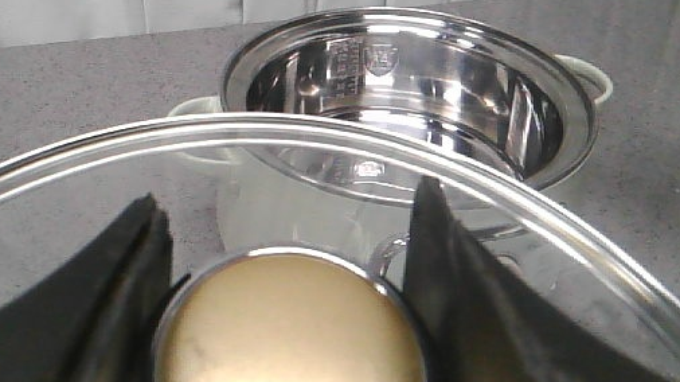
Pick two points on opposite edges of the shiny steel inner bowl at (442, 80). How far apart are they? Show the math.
Actual size: about 23.2 cm
Opposite edges: (251, 41), (595, 127)
Size in pixels = sqrt((595 - 251)^2 + (127 - 41)^2) = 355 px
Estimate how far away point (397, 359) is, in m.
0.095
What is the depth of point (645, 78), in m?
0.716
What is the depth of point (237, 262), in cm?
10.6
